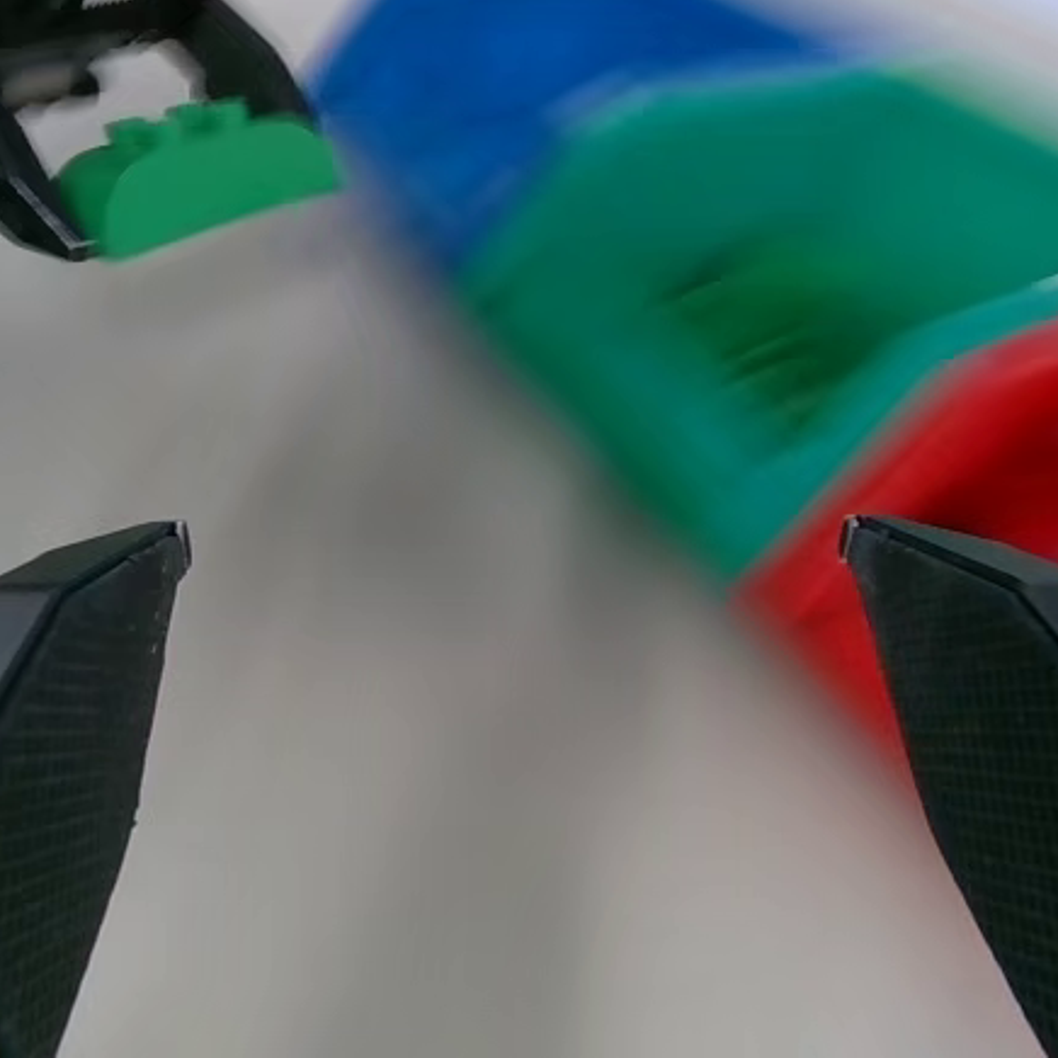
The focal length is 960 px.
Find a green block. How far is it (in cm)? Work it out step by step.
Pixel: (195, 171)
Endpoints: (70, 208), (312, 128)
Size in the image = √((312 − 70)² + (208 − 128)²) = 255 px
Physical size ≈ 5.9 cm
Distance from the camera = focal length × physical size / size in the image = 960 × 5.9 / 255 = 22.2 cm
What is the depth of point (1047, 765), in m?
0.068
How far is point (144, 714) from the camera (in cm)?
8.8
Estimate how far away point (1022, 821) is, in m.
0.071
